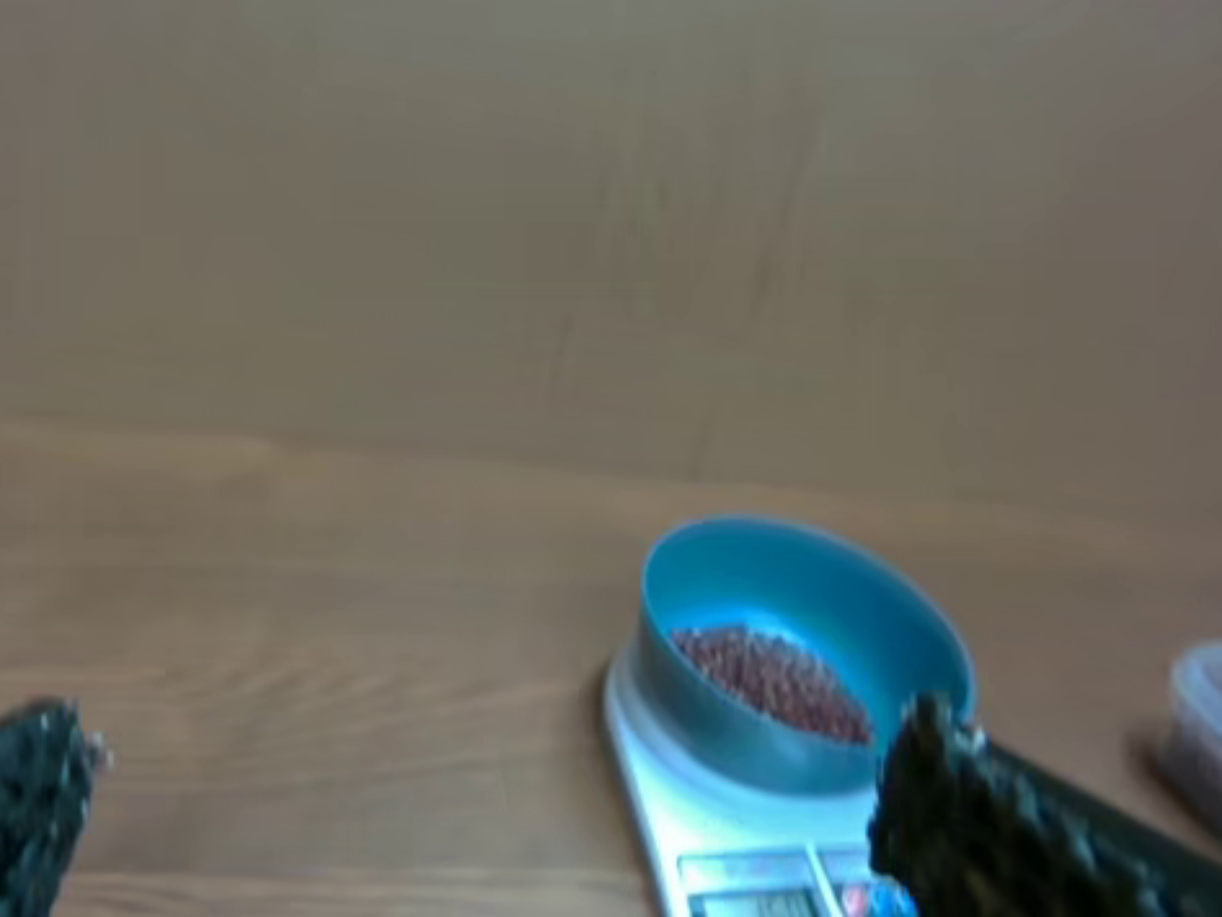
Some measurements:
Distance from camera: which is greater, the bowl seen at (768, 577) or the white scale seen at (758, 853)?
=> bowl
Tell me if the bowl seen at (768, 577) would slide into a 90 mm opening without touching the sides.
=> No
